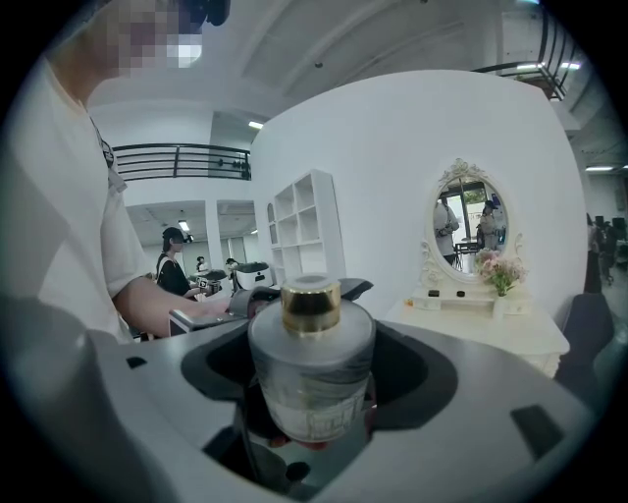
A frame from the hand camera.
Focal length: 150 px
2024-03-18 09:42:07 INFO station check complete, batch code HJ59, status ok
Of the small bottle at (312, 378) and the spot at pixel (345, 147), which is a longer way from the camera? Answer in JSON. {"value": "spot at pixel (345, 147)"}
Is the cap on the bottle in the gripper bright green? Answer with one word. No, gold.
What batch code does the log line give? The batch code is HJ59.
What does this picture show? A gripper holds a glass bottle with a gold cap in a white room, with a person beside it and a vanity table with an ornate oval mirror and flowers behind.
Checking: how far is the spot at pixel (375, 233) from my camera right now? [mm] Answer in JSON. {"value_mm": 1147}
